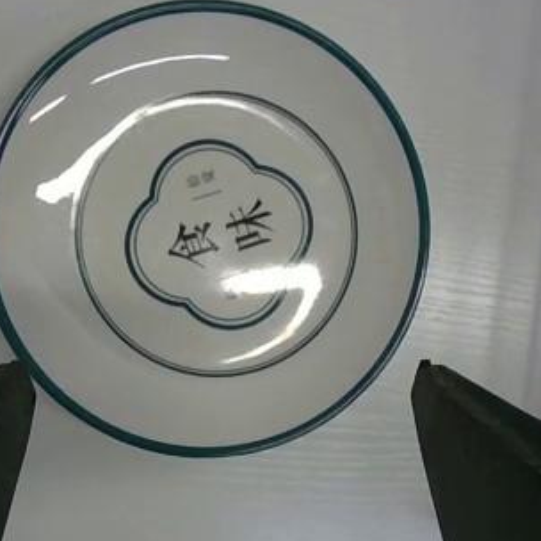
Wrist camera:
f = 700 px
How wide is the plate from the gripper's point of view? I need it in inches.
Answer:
7.3 inches.
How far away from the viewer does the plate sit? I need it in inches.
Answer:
11.4 inches.
